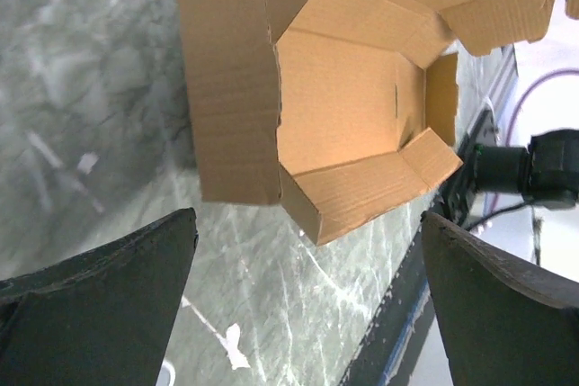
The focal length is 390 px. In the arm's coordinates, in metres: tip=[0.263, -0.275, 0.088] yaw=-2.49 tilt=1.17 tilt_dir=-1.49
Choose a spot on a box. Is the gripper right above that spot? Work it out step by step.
Box: pixel (322, 107)
Spot straight below the gripper: (193, 205)
Gap right in the picture ≈ 0.092 m
Gap up in the picture ≈ 0.062 m
Picture right, in the arm's axes = (cos(yaw), sin(yaw)) = (cos(-2.49), sin(-2.49)) = (-0.795, -0.606)
Picture up, in the arm's axes = (-sin(yaw), cos(yaw)) = (0.606, -0.795)
Move = gap right × picture right + gap up × picture up = 0.092 × (-0.795, -0.606) + 0.062 × (0.606, -0.795) = (-0.036, -0.105) m
Target = tip + move = (0.263, -0.275) + (-0.036, -0.105) = (0.227, -0.380) m
Distance to move = √((-0.036)² + (-0.105)²) = 0.111 m
Lined up (within 0.02 m)? 0.111 ≥ 0.02, so no
